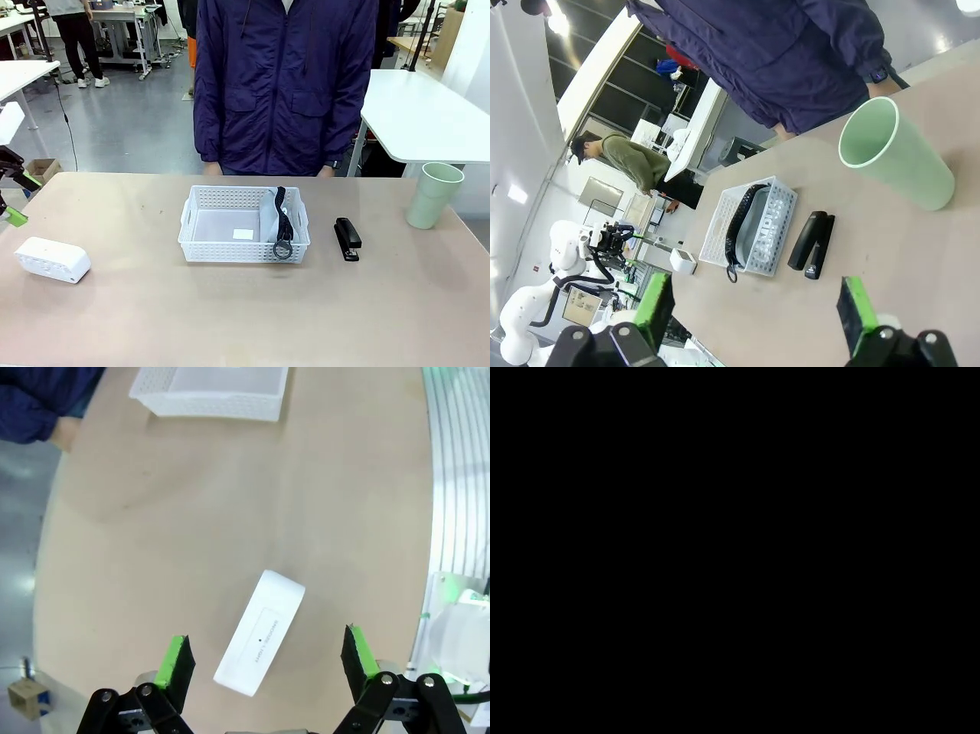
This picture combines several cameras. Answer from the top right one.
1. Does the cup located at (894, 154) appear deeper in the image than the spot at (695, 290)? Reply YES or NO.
NO.
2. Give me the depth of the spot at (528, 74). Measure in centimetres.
287.1 cm.
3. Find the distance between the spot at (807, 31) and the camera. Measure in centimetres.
60.2 cm.
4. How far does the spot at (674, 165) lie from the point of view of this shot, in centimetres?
224.7 cm.
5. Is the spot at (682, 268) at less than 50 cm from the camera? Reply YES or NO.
NO.
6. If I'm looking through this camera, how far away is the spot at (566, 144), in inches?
234.8 in.
